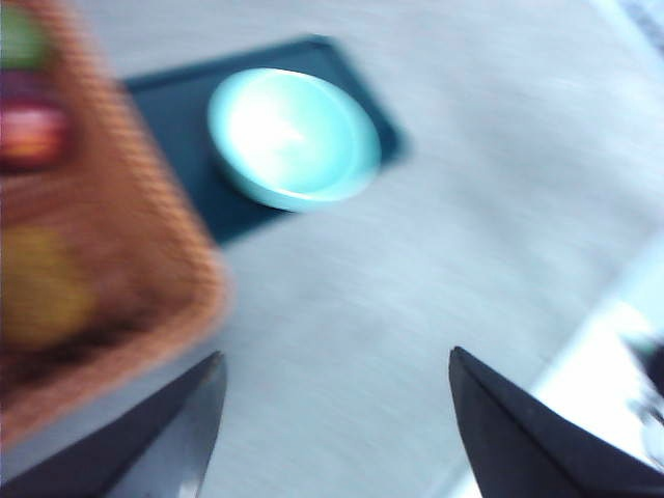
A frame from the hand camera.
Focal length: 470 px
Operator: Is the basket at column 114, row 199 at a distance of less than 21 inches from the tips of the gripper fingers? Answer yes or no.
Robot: Yes.
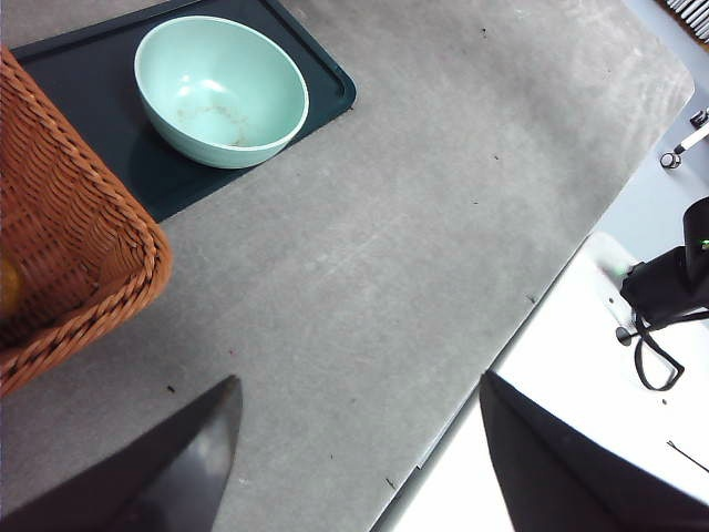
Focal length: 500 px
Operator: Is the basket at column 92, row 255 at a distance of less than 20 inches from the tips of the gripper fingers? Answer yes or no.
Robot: Yes.
